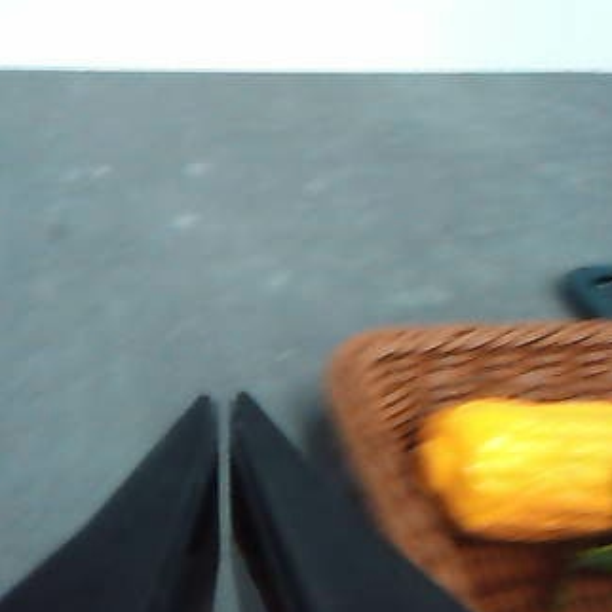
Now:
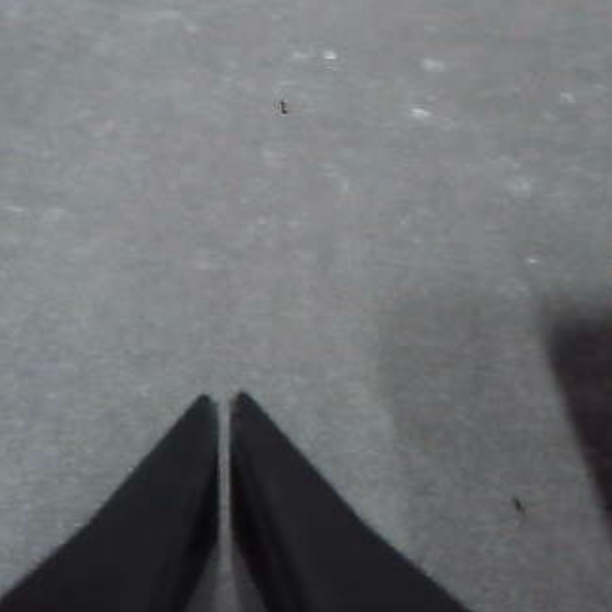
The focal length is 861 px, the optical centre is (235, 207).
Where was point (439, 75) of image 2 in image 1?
[202, 179]
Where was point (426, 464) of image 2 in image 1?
hidden
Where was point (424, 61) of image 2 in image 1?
[188, 166]
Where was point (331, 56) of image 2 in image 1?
[101, 172]
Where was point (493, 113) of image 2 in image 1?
[250, 211]
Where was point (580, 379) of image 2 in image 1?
[324, 462]
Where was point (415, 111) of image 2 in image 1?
[180, 219]
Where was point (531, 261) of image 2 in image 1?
[284, 355]
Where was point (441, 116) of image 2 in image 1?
[204, 221]
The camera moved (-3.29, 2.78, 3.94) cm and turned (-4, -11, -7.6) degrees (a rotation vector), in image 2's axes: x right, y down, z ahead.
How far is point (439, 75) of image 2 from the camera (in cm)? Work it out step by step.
In image 1: (202, 179)
Lens distortion: small
With the camera's turn undone = (202, 179) rotated by (4, 11, 7.6) degrees = (376, 125)
Disparity in x = 376 - 439 = -63 px
Pixels from centre = 376 - 235 = 141 px
Depth = (focal length * move right - pixels from centre * move ahead) / disparity = (861 * (-3.29) - 141 * 3.94) / (-63) = (-2832.69 - 555.54) / (-63) = -3388.23 / (-63) = 53.8 cm
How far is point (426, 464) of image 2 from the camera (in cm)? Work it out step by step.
In image 1: hidden, so can't triangulate
Depth ≈ 27.7 cm
